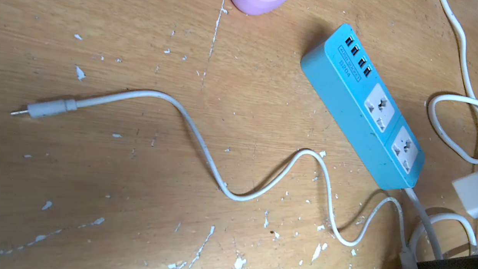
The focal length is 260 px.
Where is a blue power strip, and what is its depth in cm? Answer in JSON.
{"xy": [339, 70], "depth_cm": 22.1}
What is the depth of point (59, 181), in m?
0.138
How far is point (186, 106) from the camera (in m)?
0.179
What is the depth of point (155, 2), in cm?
17.8
